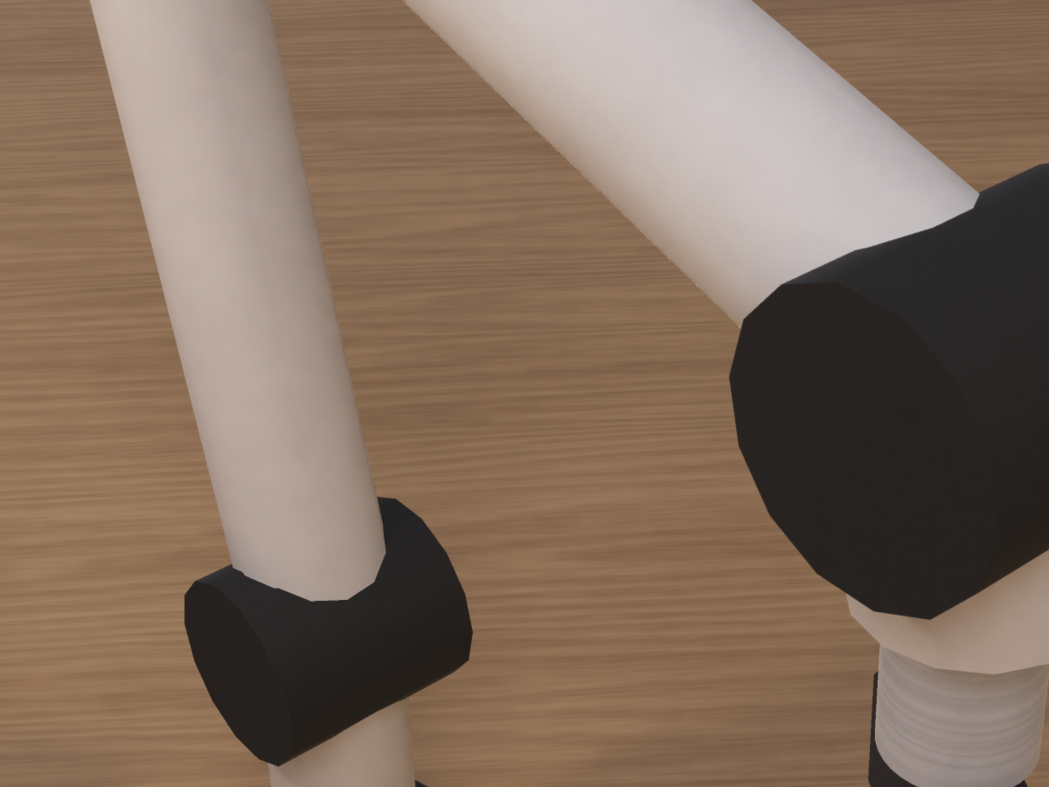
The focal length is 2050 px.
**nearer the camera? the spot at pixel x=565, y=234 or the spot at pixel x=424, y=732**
the spot at pixel x=424, y=732

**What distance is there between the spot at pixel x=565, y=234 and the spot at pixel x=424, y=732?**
0.57 m

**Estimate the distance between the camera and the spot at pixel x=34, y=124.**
1.80 m

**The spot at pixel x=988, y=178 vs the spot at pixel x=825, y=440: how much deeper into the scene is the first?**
1.16 m

